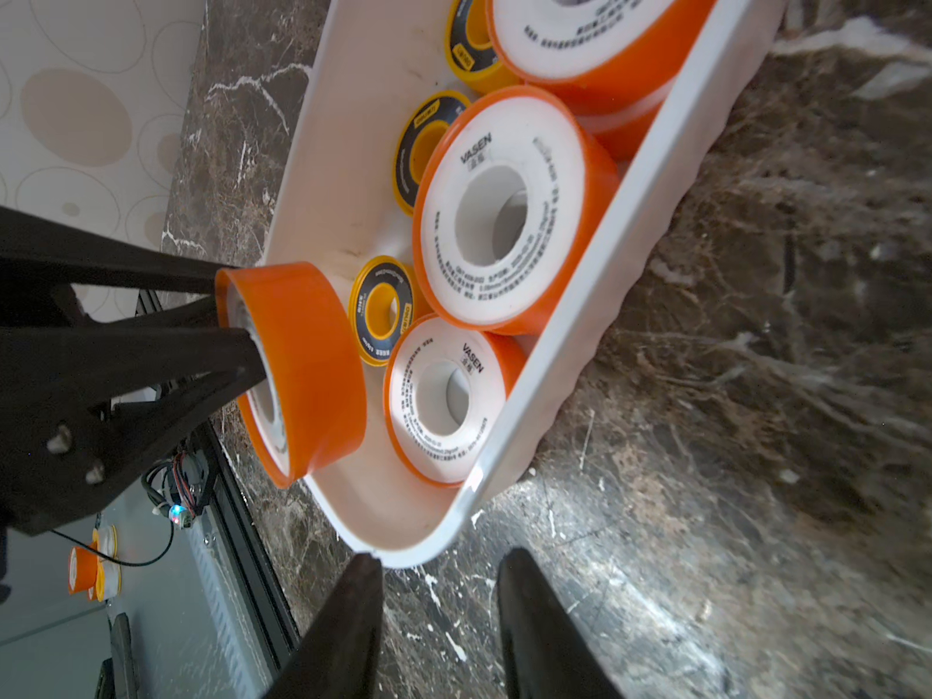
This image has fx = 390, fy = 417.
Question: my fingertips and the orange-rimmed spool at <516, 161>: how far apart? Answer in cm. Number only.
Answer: 11.0

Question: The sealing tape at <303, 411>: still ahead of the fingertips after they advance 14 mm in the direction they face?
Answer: Yep

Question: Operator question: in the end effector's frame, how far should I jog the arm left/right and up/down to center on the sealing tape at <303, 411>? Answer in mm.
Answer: left by 39; up by 23

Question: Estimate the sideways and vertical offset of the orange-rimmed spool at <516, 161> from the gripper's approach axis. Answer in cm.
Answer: right by 2.3; up by 8.1

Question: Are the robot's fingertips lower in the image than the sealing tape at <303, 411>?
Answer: Yep

